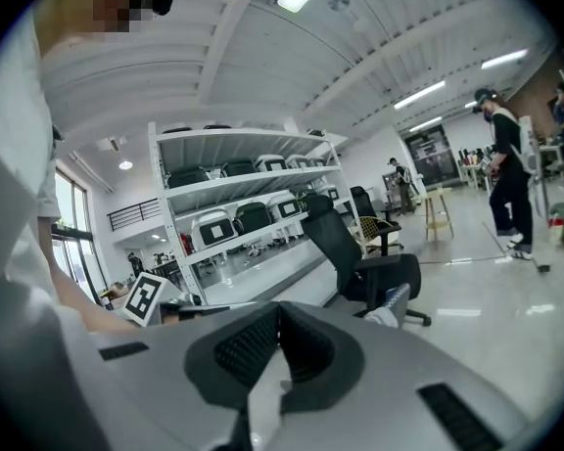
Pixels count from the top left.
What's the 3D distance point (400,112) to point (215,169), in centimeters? 494.7cm
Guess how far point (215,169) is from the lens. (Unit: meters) 1.545m
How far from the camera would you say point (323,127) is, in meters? 3.014m
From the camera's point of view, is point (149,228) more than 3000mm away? Yes
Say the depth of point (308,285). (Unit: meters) 1.691m
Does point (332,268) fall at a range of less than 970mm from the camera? No
